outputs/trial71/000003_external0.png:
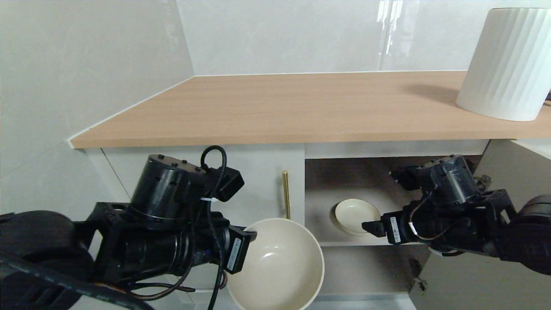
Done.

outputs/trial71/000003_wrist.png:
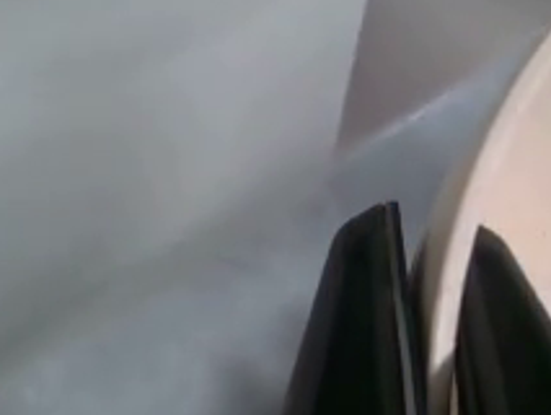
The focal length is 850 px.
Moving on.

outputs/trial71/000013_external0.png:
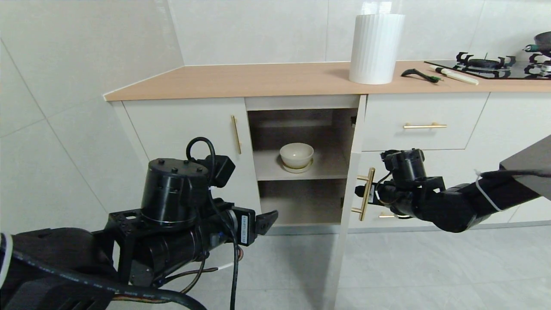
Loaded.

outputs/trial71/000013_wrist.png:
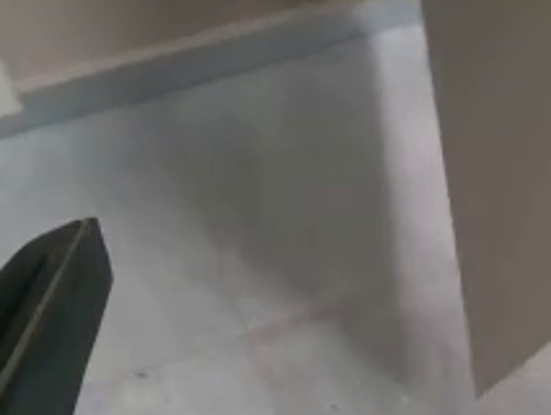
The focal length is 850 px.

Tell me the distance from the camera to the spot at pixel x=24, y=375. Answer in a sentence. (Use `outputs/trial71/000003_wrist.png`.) The camera is separated from the spot at pixel x=24, y=375 by 73.0 cm.
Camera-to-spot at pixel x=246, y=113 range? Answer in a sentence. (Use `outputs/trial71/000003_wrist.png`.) By my estimate, the spot at pixel x=246, y=113 is 42.0 cm from the camera.
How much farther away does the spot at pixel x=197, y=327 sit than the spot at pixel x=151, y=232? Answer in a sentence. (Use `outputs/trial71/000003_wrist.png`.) The range offset of the spot at pixel x=197, y=327 beyond the spot at pixel x=151, y=232 is 24.0 cm.
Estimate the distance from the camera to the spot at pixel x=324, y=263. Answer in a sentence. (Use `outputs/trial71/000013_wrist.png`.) The spot at pixel x=324, y=263 has a depth from the camera of 76.3 cm.
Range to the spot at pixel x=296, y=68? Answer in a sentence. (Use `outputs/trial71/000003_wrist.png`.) Measured from the camera, the spot at pixel x=296, y=68 is 40.2 cm away.
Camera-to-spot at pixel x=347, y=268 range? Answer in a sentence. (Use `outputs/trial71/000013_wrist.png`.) Along the camera's viewing axis, the spot at pixel x=347, y=268 is 76.1 cm out.
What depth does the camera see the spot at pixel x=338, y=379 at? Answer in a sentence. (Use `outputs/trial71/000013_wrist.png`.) The spot at pixel x=338, y=379 lies at roughly 72.0 cm from the camera.
